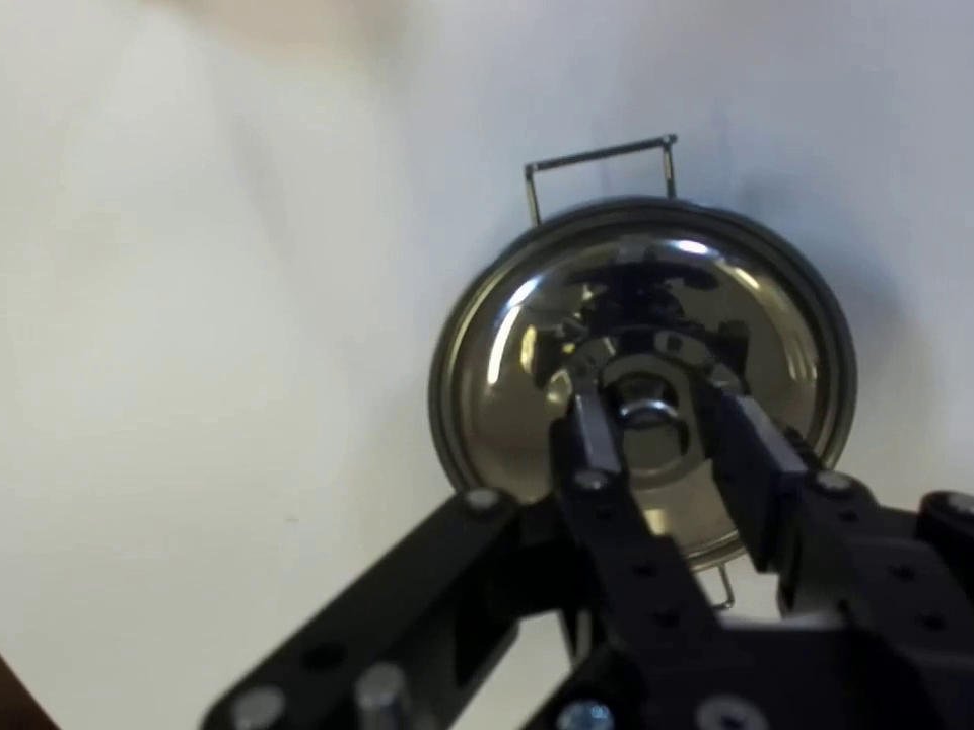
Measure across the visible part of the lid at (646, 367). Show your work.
Actual size ≈ 10.0 cm
Edge pixels: (457, 305), (847, 434)
Size in the image = √((847 - 457)² + (434 - 305)²) = 411 px
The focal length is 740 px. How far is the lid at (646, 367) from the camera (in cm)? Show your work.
Depth = focal length · actual size / size in the image = 740 · 10.0 / 411 = 18.0 cm
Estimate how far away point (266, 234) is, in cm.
20.0
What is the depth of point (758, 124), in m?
0.181
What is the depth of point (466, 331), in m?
0.180
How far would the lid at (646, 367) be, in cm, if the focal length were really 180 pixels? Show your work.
Depth = focal length · actual size / size in the image = 180 · 10.0 / 411 = 4.4 cm
